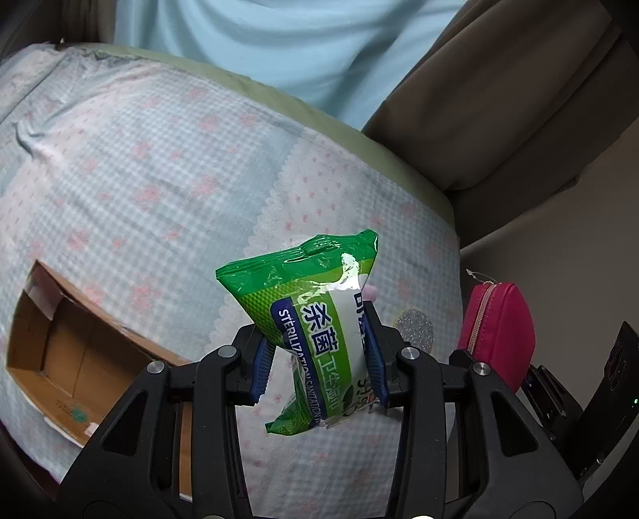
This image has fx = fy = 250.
How far into the scene is the spot at pixel (248,396), counting from the camera?
Options: 6.5 centimeters | 12.2 centimeters | 3.5 centimeters
6.5 centimeters
Taking 80 centimeters as the threshold, is the checked bedcover at (132,167) beyond it from the camera?
Options: Yes | No
No
Is the camera closer to the spot at pixel (275,258) than to the spot at pixel (360,155)?
Options: No | Yes
Yes
